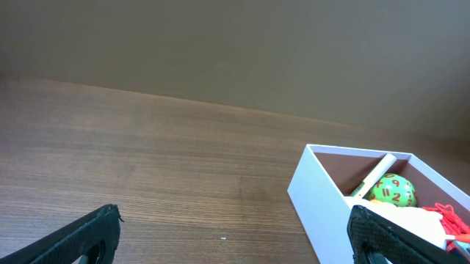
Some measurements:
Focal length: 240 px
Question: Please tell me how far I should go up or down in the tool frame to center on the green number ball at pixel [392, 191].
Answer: 15.5cm down

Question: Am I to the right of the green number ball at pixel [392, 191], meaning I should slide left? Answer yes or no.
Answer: no

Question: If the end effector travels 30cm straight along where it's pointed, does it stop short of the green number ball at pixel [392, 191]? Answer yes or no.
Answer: no

